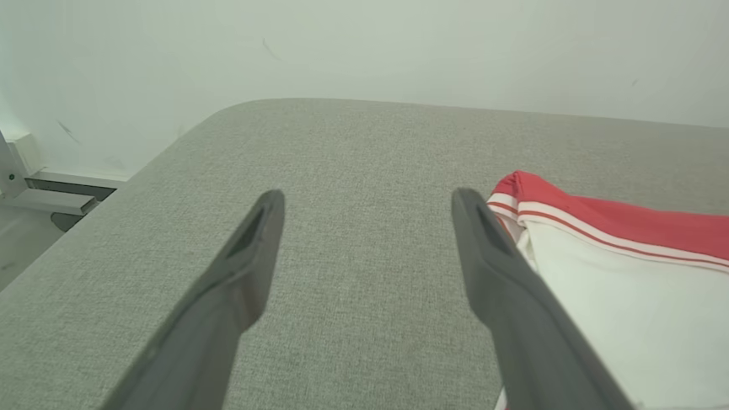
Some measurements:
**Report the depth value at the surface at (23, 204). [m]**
0.827 meters

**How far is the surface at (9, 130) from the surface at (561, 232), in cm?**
111.6 centimeters

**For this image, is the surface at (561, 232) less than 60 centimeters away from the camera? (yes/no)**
Yes

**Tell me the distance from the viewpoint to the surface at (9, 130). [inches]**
34.6 inches

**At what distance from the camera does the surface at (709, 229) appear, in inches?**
10.7 inches

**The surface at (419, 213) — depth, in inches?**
12.3 inches

